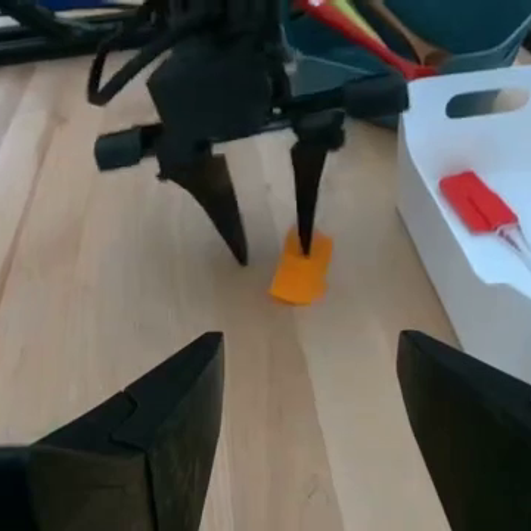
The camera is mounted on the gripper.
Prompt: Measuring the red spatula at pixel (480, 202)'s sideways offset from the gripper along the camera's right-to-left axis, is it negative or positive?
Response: Negative.

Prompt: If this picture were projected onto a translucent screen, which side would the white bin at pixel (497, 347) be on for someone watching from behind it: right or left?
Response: Left.

